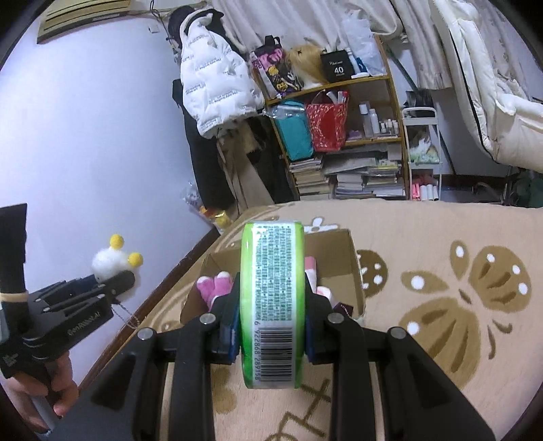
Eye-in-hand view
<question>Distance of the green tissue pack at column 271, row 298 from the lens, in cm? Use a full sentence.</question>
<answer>Relative to the camera, the green tissue pack at column 271, row 298 sits at a depth of 8.4cm.</answer>
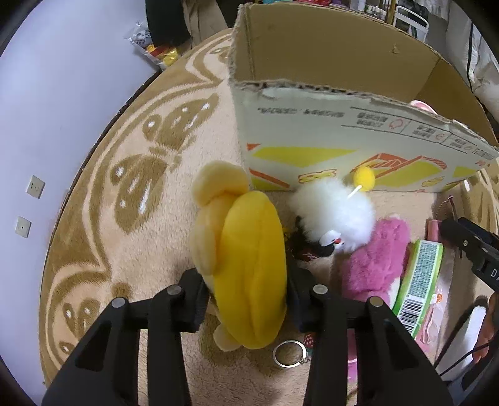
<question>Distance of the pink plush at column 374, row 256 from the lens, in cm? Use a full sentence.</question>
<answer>Relative to the camera, the pink plush at column 374, row 256 sits at a depth of 9.6cm.</answer>
